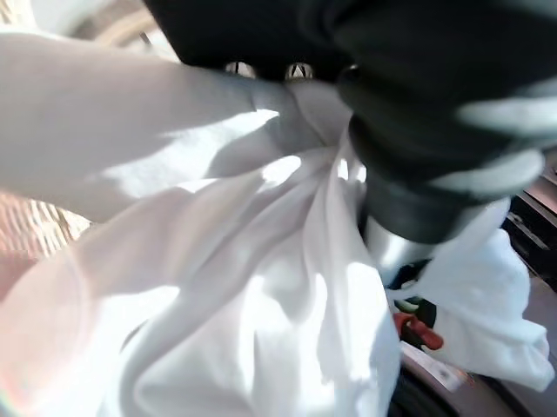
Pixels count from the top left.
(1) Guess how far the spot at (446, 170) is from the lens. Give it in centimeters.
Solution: 6.9 centimeters
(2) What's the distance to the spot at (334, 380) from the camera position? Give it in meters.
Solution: 0.083 meters
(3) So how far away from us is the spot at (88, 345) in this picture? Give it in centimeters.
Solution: 10.0 centimeters
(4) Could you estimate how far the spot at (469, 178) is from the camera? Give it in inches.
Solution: 2.7 inches
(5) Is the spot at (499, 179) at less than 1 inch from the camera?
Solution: Nope
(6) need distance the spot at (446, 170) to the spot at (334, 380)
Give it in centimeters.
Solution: 6.8 centimeters
